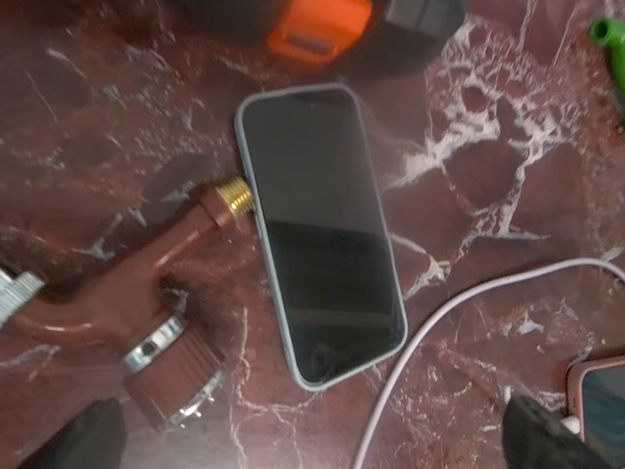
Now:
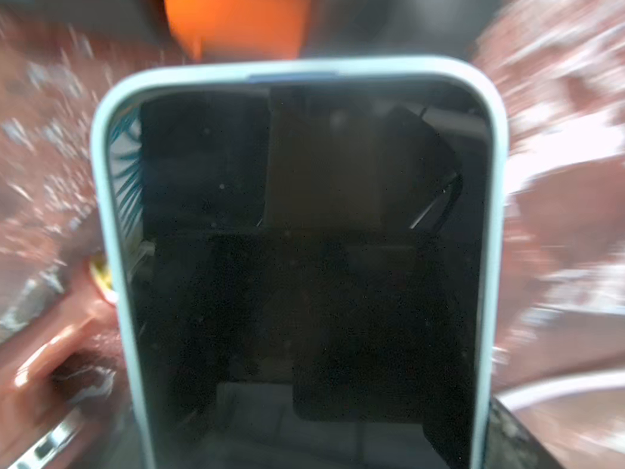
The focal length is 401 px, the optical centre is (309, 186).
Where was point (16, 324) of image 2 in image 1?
[104, 253]
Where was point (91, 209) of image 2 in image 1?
[171, 157]
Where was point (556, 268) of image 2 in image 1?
[478, 208]
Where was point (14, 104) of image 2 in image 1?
[112, 73]
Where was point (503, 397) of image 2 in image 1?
[456, 299]
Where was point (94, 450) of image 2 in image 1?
on the gripper
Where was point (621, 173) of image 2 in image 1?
[500, 149]
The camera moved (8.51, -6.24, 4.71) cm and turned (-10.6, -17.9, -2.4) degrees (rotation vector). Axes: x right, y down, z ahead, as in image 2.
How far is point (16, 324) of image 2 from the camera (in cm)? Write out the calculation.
In image 1: (104, 253)
Lens distortion: small, but non-square pixels can throw off triangulation
Depth by eye: about 16.1 cm
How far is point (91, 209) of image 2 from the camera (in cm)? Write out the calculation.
In image 1: (171, 157)
Lens distortion: small
Without the rotation = (171, 157) rotated by (10.6, 17.9, 2.4) degrees = (302, 81)
Disparity in x = 302 - 91 = 211 px
Pixels from centre = 302 - 309 = -7 px
Depth = (focal length * move right - pixels from centre * move ahead) / disparity = (401 * 8.51 - (-7) * 4.71) / 211 = (3412.51 - (-32.97)) / 211 = 3445.48 / 211 = 16.3 cm
